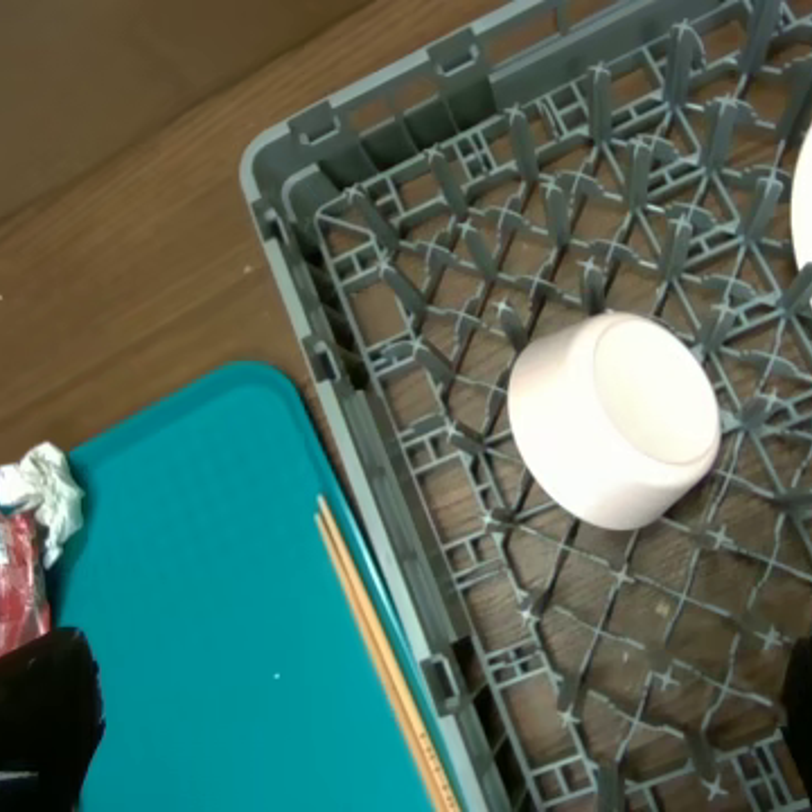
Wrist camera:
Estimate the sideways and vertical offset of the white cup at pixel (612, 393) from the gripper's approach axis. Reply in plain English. Aligning the claw with the white cup at pixel (612, 393) in the gripper frame takes 8.1 centimetres right and 7.4 centimetres down.
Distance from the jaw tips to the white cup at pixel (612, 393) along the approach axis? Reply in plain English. Around 25.7 centimetres forward.
